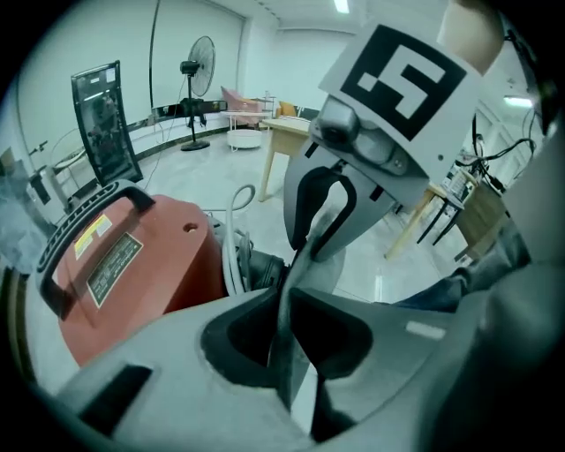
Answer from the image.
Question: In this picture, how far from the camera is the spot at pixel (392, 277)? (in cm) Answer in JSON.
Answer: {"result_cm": 57.2}

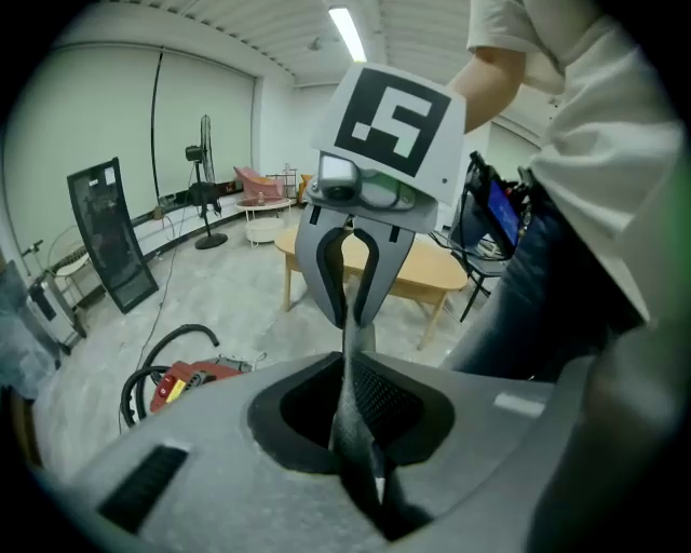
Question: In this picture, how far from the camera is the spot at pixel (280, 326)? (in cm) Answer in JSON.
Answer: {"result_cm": 89.2}

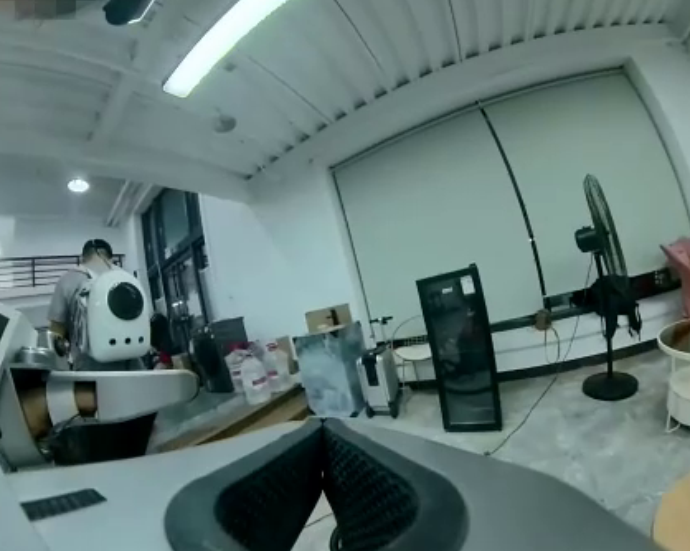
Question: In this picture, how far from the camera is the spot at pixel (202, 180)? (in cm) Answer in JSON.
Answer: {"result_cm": 253.8}

